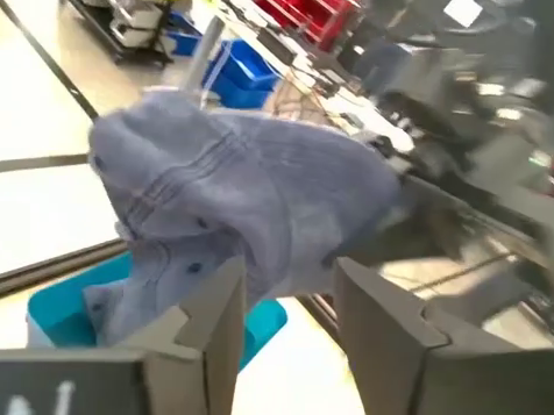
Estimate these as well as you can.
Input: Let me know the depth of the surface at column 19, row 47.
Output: 222.5 cm
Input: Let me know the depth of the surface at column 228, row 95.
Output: 318.5 cm
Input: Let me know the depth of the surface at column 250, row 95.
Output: 321.8 cm
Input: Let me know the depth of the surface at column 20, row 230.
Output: 135.6 cm
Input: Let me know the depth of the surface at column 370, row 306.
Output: 7.8 cm
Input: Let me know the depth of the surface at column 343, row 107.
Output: 195.3 cm
